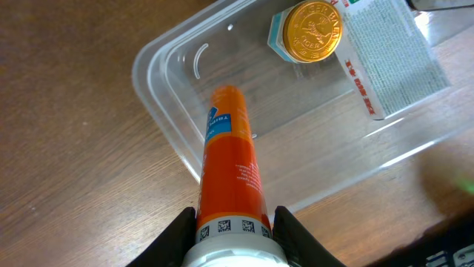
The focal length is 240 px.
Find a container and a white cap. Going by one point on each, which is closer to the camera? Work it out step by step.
Container: at (324, 147), depth ≈ 26.1 cm
White cap: at (231, 249), depth ≈ 6.8 cm
Compare the depths: 6.8 < 26.1
Closer to the camera: white cap
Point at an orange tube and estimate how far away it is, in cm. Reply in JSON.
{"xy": [232, 208], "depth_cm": 8.1}
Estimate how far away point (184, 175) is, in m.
0.26
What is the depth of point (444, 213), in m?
0.32
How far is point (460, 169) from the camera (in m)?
0.29
